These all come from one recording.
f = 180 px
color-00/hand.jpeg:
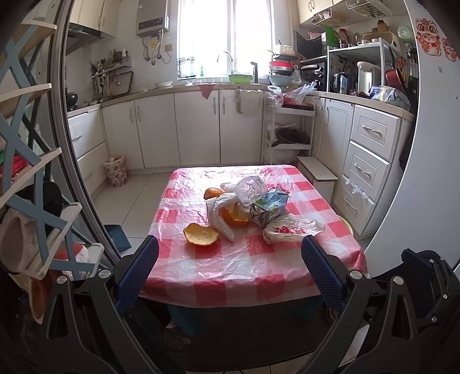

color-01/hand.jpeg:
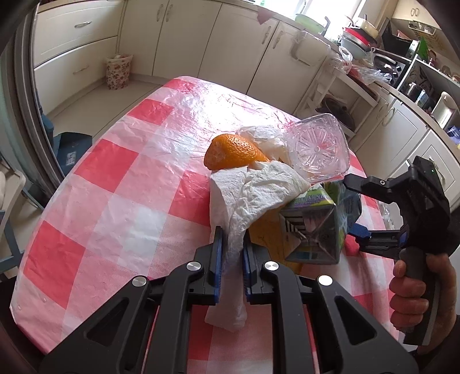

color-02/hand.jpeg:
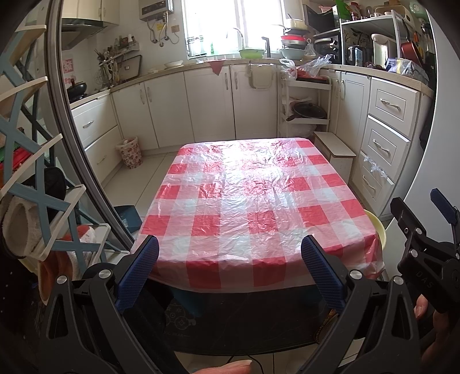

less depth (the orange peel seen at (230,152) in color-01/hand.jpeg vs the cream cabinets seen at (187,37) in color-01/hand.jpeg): orange peel
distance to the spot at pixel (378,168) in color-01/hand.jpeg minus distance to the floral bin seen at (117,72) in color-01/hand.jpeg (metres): -0.17
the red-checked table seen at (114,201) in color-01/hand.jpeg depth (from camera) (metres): 0.13
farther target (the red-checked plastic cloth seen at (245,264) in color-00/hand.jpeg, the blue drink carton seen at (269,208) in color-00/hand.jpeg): blue drink carton
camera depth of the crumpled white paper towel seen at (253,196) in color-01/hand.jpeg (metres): 0.11
